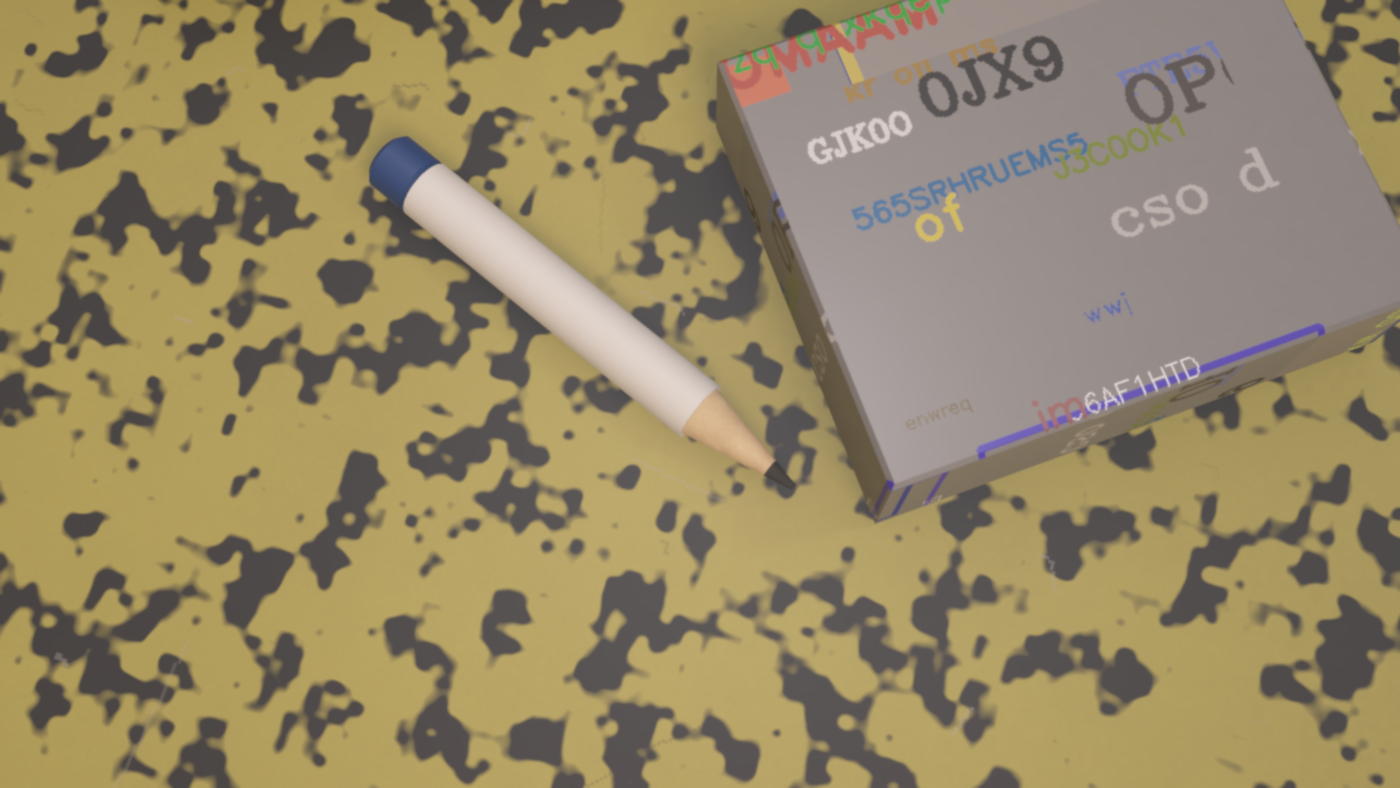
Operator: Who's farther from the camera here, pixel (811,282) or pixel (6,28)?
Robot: pixel (6,28)
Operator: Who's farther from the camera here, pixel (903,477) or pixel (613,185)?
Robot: pixel (613,185)
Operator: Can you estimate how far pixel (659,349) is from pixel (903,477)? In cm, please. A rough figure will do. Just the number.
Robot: 5
